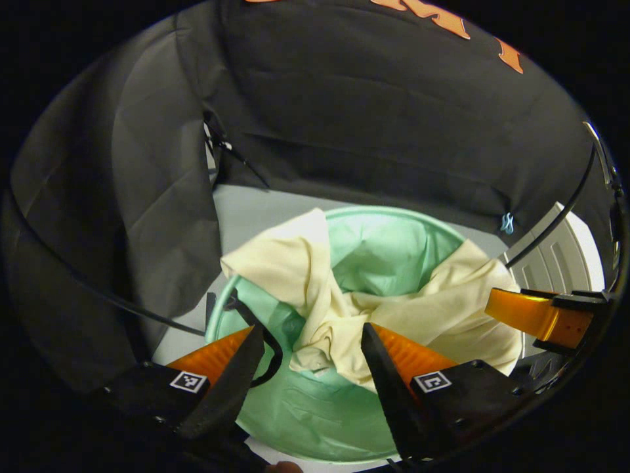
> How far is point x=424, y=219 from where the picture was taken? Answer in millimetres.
249 mm from the camera.
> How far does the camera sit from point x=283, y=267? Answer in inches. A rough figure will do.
Looks like 8 in.
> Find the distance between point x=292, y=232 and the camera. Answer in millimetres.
The depth is 211 mm.
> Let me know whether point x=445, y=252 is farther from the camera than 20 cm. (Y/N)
Y.
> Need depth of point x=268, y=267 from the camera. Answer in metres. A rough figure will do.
It's about 0.20 m away.
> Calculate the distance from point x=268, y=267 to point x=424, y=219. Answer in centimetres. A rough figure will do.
They're about 20 cm apart.
